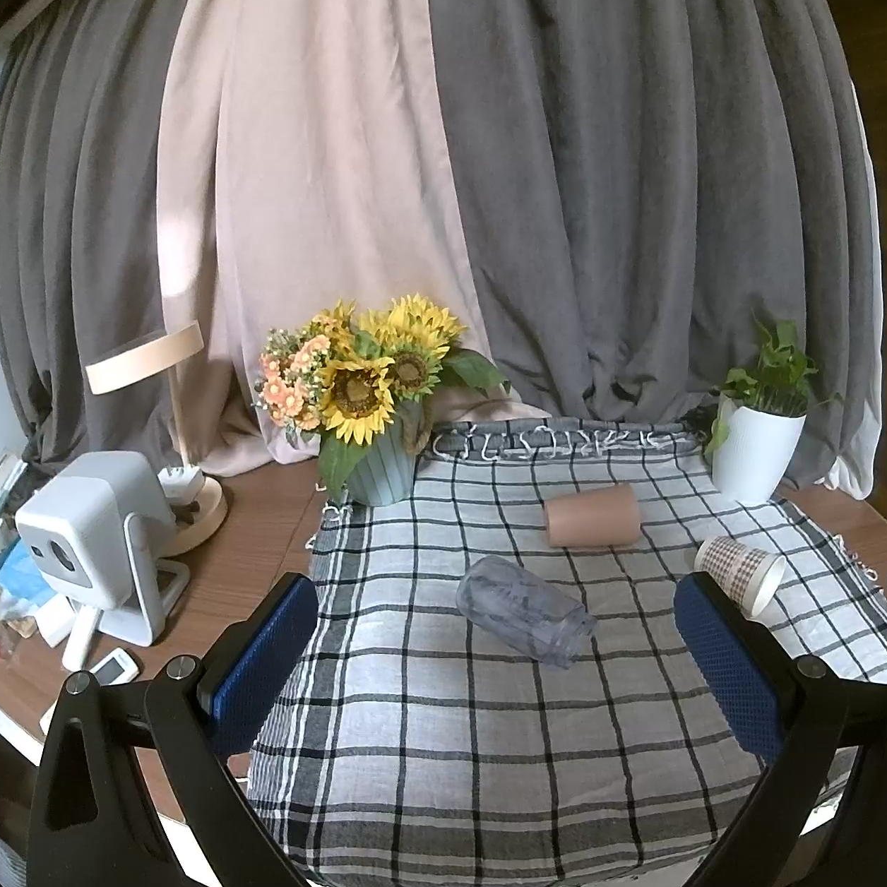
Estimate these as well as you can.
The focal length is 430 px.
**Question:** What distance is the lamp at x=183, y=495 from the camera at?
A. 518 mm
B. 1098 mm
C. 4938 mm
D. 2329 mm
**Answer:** A. 518 mm

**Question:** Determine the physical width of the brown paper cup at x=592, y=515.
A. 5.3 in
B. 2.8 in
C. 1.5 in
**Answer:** B. 2.8 in

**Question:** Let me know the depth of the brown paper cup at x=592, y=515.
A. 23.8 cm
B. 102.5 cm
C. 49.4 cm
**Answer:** C. 49.4 cm

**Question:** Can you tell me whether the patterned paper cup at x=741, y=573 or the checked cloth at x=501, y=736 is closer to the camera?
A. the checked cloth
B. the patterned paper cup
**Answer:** A. the checked cloth

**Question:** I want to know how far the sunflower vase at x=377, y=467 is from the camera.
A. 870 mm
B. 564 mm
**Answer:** B. 564 mm

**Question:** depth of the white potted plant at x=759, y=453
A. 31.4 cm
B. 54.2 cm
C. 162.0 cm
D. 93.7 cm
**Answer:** B. 54.2 cm

